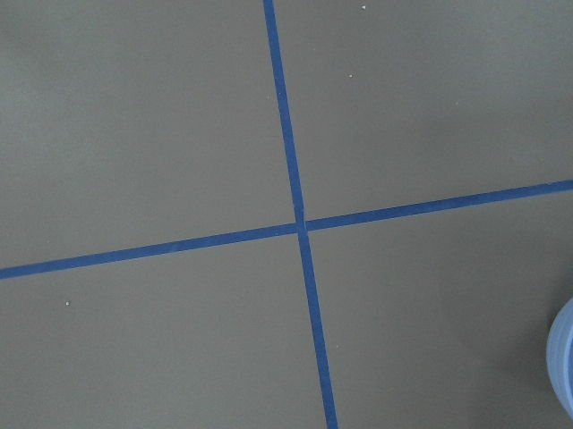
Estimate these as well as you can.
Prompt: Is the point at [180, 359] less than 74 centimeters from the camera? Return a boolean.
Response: true

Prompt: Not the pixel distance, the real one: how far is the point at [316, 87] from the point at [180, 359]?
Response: Approximately 29.3 centimeters.

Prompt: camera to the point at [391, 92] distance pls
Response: The depth is 40.3 centimeters.

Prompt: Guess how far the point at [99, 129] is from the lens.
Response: 41.3 centimeters or so.

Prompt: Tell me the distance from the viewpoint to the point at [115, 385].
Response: It's roughly 39.3 centimeters from the lens.

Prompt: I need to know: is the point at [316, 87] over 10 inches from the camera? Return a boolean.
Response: true

